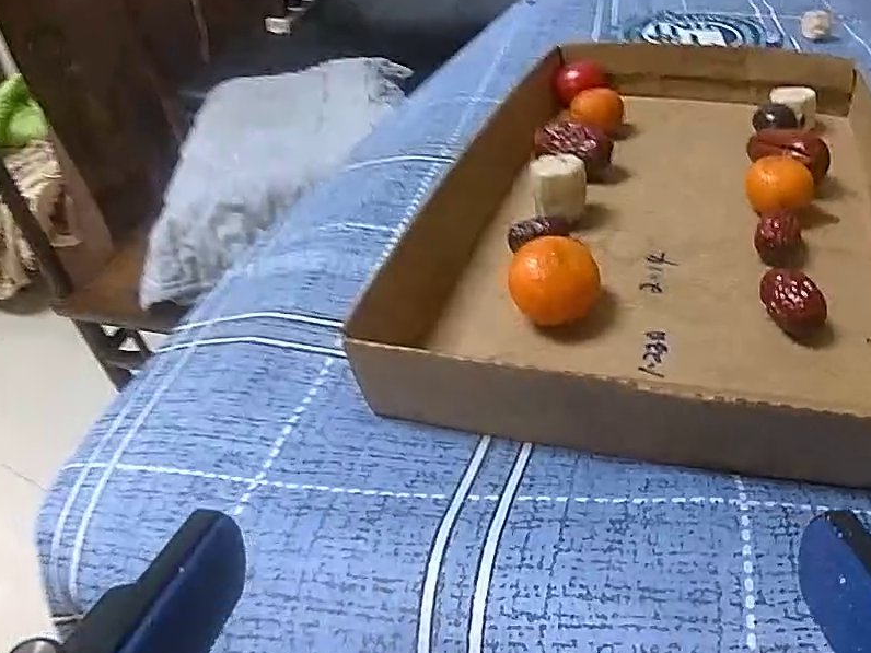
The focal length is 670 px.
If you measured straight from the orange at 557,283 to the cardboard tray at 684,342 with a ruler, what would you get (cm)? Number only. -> 5
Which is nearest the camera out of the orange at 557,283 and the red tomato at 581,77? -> orange
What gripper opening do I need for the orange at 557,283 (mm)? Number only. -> 35
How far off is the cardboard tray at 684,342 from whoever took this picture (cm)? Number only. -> 24
